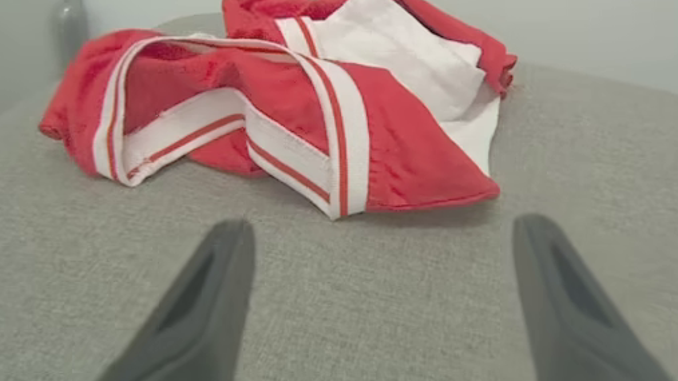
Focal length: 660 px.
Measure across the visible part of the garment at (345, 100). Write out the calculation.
Real size: about 22.1 cm
Edges: (70, 63), (498, 122)
Size in pixels = sqrt((498 - 70)^2 + (122 - 63)^2) = 432 px
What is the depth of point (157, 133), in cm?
31.8
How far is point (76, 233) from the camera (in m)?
0.280
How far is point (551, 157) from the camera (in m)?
0.365
